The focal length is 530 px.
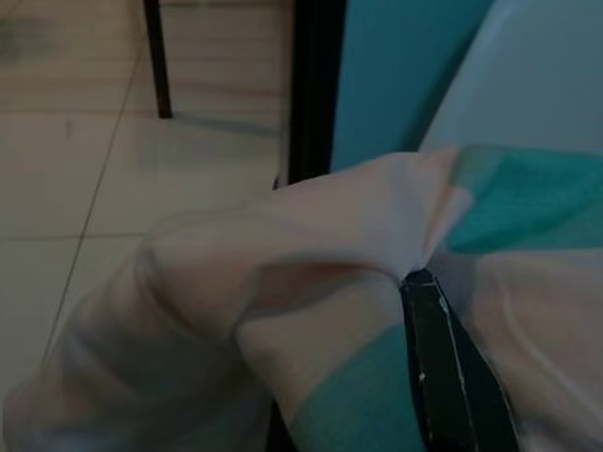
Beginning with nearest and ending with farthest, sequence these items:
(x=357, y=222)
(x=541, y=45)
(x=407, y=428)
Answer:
(x=407, y=428) → (x=357, y=222) → (x=541, y=45)

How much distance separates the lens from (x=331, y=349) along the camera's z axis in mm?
76

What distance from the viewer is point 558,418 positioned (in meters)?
0.07

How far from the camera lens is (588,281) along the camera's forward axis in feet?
0.31

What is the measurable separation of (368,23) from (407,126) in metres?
0.09

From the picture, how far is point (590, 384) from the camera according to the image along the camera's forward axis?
0.08 metres

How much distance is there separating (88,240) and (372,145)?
0.82 m

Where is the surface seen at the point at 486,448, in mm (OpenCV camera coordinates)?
(22, 27, 62)

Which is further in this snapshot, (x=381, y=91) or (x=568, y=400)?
(x=381, y=91)

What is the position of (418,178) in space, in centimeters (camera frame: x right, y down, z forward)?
(2.6, -1.1, 11.5)

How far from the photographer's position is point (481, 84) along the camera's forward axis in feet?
1.07

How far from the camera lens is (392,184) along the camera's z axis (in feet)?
0.36

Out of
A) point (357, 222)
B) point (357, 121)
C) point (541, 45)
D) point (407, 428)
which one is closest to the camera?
point (407, 428)

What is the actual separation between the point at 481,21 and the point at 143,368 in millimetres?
341

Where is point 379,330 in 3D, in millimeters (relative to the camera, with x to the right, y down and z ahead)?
(11, 15, 76)

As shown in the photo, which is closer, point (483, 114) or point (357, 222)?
point (357, 222)

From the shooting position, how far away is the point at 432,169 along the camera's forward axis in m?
0.12

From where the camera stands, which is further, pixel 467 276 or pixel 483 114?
pixel 483 114

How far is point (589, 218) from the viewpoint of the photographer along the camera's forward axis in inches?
4.29

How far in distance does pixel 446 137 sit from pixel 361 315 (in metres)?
0.29

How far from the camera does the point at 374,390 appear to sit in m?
0.07

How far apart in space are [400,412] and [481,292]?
0.137 ft
